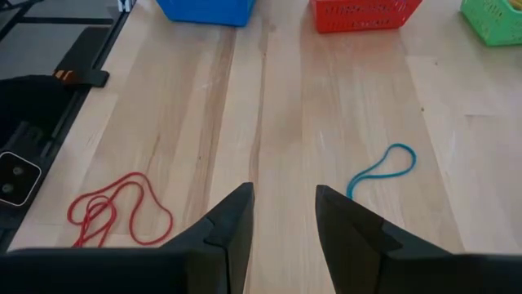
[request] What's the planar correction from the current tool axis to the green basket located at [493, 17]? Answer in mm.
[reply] Right by 286 mm, then up by 94 mm.
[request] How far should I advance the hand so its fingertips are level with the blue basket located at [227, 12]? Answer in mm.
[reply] 327 mm.
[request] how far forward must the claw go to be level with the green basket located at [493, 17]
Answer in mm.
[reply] 278 mm.
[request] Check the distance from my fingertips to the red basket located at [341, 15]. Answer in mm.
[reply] 331 mm.
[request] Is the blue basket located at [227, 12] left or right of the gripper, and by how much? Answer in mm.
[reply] Left by 61 mm.
